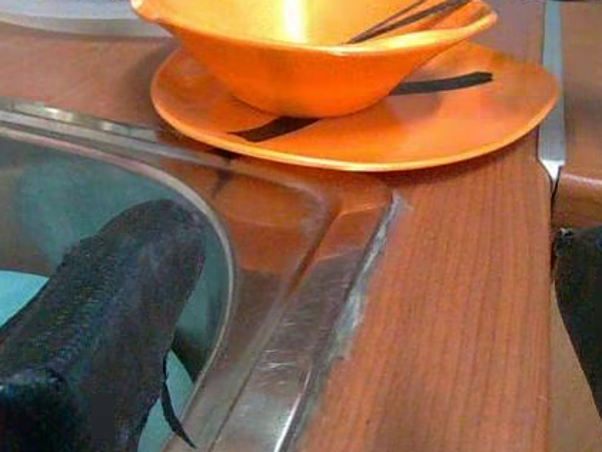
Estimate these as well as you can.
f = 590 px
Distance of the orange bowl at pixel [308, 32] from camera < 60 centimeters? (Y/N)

Y.

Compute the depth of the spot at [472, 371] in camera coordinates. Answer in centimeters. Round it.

Around 19 centimeters.

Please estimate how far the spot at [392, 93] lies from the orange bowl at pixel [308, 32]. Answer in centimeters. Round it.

Around 7 centimeters.

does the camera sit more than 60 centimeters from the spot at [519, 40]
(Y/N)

N.

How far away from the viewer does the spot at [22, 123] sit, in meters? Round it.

Around 0.30 meters.

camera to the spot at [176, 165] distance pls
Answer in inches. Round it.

Around 11 inches.

